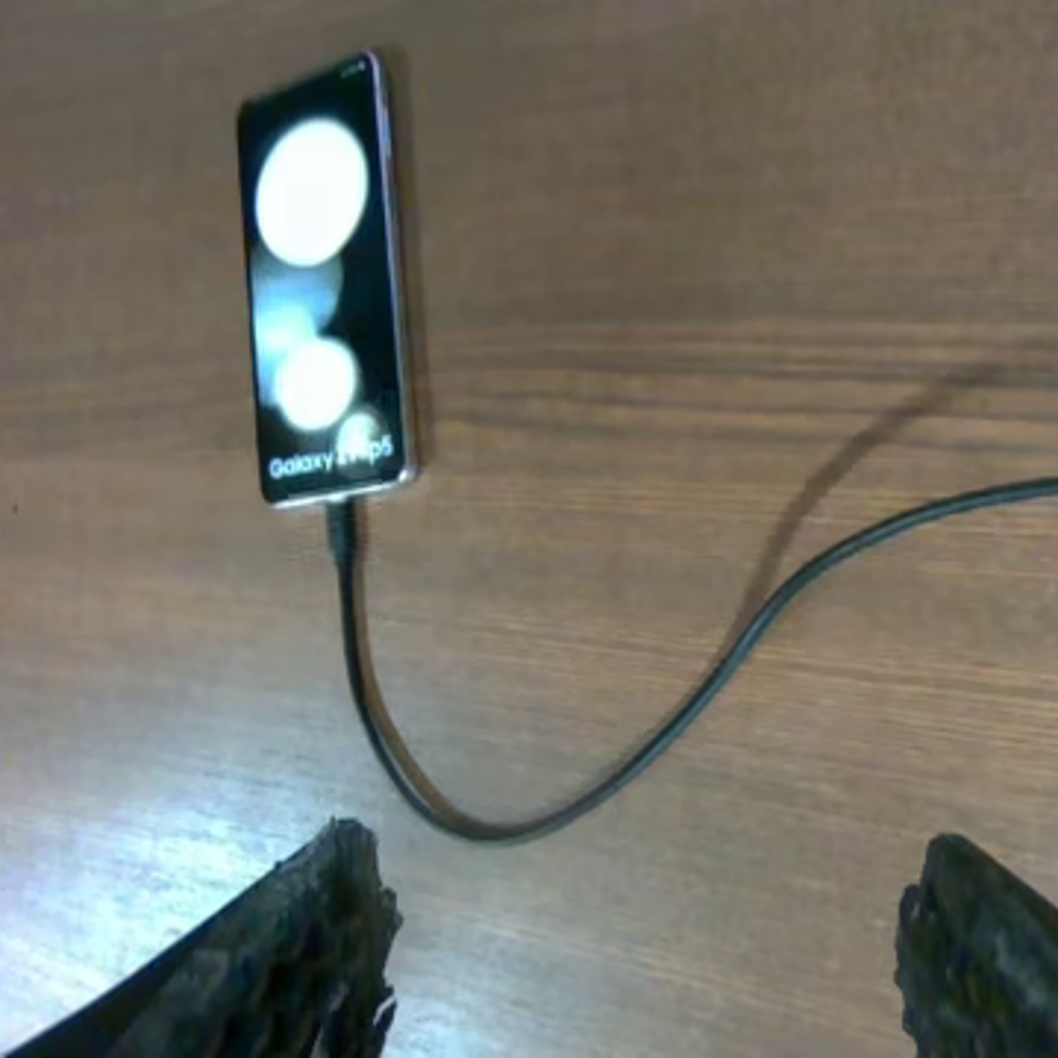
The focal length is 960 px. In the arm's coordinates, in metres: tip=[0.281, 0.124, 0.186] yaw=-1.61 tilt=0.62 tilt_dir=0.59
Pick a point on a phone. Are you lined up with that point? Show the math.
Phone: at (327, 280)
Going straight down, the gripper lands at: (925, 686)
Error right in the image ≈ -0.218 m
Error up in the image ≈ 0.145 m
Image right, in the arm's axes = (cos(yaw), sin(yaw)) = (cos(-1.61), sin(-1.61)) = (-0.039, -0.999)
Image up, in the arm's axes = (-sin(yaw), cos(yaw)) = (0.999, -0.039)
Move = error right * image right + error up * image up = -0.218 * (-0.039, -0.999) + 0.145 * (0.999, -0.039) = (0.153, 0.212) m
New position = tip + move = (0.281, 0.124) + (0.153, 0.212) = (0.434, 0.336) m
Length of the move = sqrt(0.153^2 + 0.212^2) = 0.261 m
Lined up (within 0.02 m)? 0.261 >= 0.02, so no
